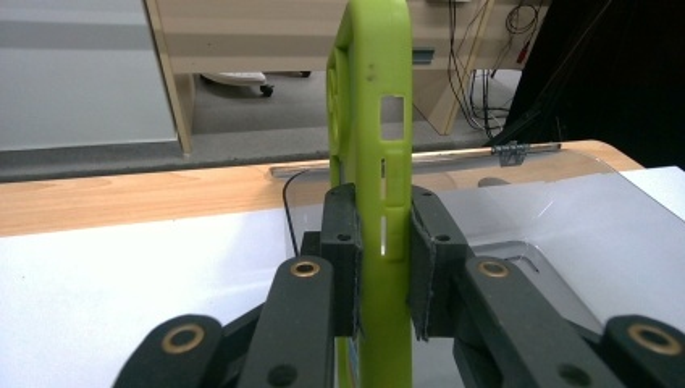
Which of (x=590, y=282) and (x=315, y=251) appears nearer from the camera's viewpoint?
(x=315, y=251)

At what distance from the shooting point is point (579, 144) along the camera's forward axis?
0.51m

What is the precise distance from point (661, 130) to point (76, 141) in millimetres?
2048

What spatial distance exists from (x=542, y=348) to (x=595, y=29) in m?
1.46

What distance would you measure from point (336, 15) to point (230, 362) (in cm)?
133.0

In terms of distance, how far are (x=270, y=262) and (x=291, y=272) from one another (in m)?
0.21

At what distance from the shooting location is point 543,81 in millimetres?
1339

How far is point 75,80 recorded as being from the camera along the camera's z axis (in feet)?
3.67

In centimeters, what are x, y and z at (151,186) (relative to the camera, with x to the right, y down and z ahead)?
(-19.6, -0.7, 35.8)

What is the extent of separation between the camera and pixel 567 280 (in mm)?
286

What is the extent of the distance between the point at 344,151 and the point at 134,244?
21.9 cm

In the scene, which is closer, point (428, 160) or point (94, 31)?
point (428, 160)

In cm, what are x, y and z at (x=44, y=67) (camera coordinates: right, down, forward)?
(-91.8, -38.9, 106.9)

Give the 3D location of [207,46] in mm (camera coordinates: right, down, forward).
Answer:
(-458, -501, 1184)

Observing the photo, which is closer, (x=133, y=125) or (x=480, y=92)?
(x=133, y=125)

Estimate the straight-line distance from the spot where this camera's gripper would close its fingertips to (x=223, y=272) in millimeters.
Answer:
189

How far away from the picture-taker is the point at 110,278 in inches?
9.82

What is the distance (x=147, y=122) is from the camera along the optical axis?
1281mm

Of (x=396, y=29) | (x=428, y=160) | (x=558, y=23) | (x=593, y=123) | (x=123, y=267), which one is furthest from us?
(x=593, y=123)

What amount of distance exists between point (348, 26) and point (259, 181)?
29.7 cm

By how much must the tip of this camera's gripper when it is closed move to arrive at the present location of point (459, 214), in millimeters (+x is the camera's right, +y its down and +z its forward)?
(84, 10, 170)

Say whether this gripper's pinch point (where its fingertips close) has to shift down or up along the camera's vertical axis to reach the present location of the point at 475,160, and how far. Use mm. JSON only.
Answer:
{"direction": "up", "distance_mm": 29}

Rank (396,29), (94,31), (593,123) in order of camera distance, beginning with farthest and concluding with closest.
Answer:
(593,123) → (94,31) → (396,29)

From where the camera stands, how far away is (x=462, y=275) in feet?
0.24

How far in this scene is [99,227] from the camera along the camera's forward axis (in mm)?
285

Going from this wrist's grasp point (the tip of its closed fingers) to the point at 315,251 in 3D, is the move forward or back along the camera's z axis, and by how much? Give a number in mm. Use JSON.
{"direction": "back", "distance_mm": 22}

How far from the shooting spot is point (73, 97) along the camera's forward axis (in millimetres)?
1151
